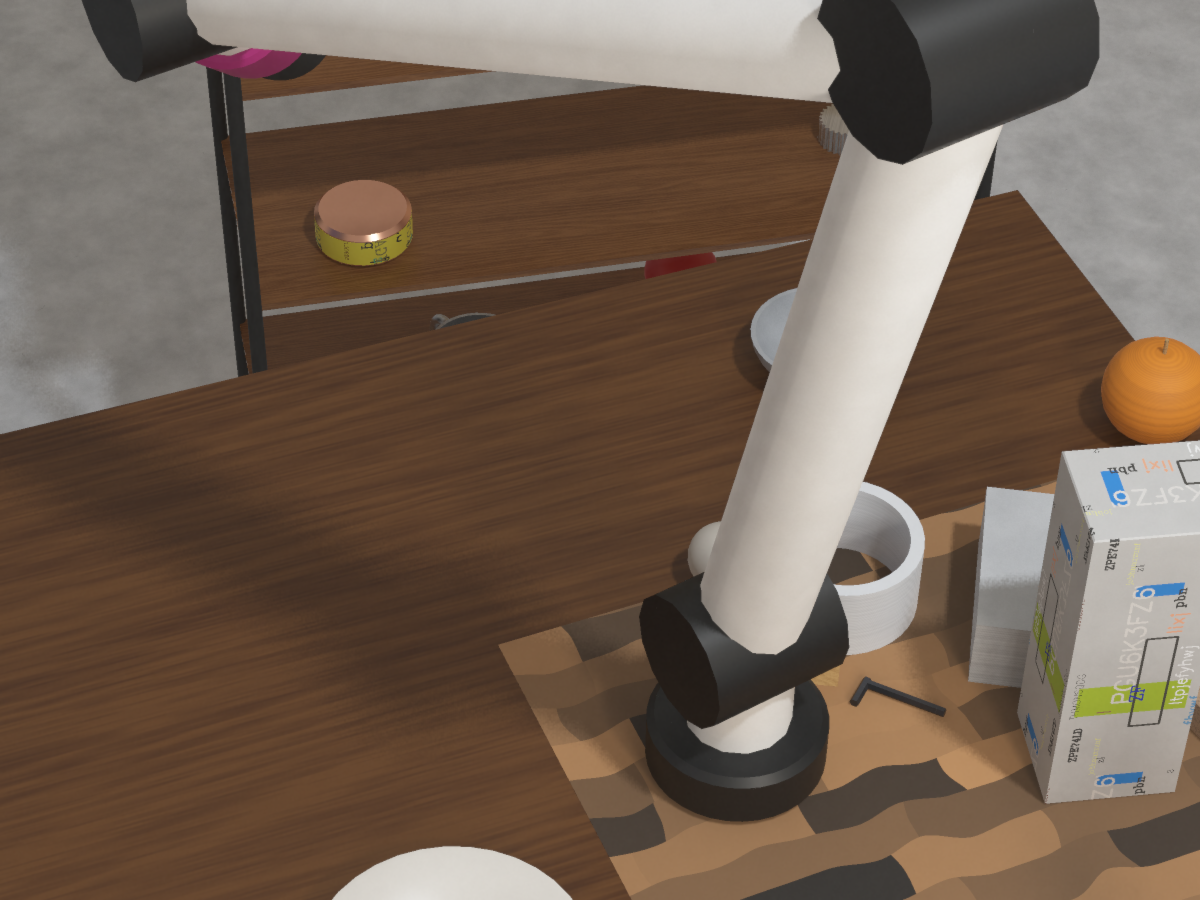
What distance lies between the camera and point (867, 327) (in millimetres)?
1198

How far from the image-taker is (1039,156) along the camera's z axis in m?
3.332

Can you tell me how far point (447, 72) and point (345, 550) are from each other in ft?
2.513

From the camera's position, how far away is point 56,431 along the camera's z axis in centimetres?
170.4

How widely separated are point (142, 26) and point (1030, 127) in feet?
7.234

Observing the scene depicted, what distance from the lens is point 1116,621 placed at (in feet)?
4.627

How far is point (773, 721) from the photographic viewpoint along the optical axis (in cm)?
147.3

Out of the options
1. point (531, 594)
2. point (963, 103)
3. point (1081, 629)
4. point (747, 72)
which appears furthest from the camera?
point (531, 594)

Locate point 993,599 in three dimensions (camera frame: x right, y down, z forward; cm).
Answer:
(21.4, 8.1, 154.9)

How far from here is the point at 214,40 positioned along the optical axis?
51.87 inches

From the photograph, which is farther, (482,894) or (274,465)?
(274,465)

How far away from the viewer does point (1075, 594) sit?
1410 millimetres

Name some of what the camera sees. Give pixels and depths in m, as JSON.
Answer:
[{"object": "box", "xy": [1116, 624], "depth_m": 1.412}]

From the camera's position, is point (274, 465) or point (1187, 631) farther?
point (274, 465)

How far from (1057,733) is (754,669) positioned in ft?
0.553

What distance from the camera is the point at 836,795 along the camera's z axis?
1.508 meters

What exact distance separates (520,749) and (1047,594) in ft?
0.963

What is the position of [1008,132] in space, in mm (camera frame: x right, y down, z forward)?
(483, -375, 3364)
